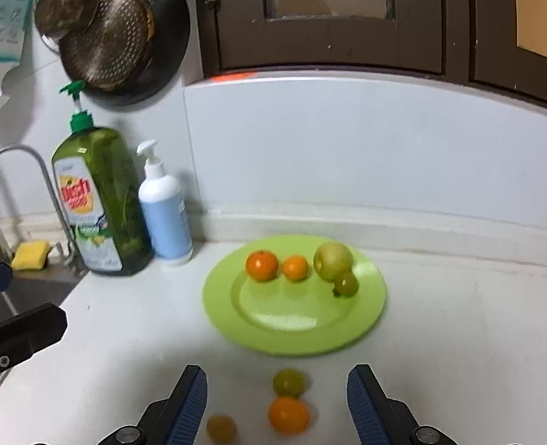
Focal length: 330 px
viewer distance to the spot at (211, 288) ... 39.6 centimetres
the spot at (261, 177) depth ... 48.3 centimetres
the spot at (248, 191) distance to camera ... 49.8 centimetres
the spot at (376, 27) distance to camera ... 40.4 centimetres
